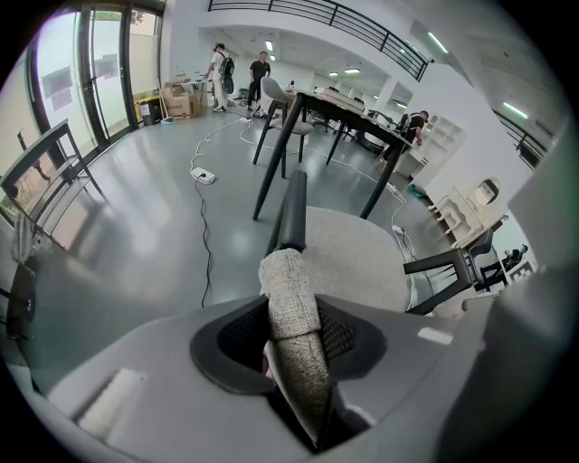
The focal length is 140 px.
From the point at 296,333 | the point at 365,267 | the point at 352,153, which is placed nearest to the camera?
the point at 296,333

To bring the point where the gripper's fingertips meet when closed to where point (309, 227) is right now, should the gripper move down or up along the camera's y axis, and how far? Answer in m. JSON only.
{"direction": "up", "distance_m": 0.055}

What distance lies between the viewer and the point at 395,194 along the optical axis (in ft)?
5.852

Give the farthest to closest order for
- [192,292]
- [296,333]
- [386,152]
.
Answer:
[386,152]
[192,292]
[296,333]

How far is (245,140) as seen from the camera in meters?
1.574

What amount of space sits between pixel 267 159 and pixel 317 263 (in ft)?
4.514

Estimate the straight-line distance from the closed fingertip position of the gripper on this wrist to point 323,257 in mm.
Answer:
213

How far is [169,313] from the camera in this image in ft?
1.507

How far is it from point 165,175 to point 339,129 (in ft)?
5.894

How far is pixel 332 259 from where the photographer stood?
30.7 cm

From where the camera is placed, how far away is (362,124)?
43.9 centimetres

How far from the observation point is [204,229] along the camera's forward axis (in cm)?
75.3

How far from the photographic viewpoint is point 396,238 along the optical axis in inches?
45.35

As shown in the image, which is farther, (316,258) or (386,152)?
(386,152)

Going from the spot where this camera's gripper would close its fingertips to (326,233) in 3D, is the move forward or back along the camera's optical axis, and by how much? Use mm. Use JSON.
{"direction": "forward", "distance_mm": 229}

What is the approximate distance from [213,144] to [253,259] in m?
1.508

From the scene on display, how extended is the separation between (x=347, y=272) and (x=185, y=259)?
29.89 inches

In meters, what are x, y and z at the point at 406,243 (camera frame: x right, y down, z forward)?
(1.302, 0.169, 1.153)

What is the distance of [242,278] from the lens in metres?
0.651

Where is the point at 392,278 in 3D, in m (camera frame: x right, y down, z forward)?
(0.249, 0.116, 0.255)

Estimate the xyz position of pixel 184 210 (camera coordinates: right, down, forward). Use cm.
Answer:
(-67.2, -11.8, 79.0)

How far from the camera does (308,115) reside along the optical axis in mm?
3385

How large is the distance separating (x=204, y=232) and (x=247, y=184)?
0.537 metres

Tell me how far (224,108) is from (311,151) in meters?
2.613

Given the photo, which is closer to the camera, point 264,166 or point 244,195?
point 244,195

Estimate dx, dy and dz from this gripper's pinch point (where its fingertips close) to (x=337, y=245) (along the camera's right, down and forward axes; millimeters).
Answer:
(119, -12, 197)

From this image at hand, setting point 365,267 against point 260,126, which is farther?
point 260,126
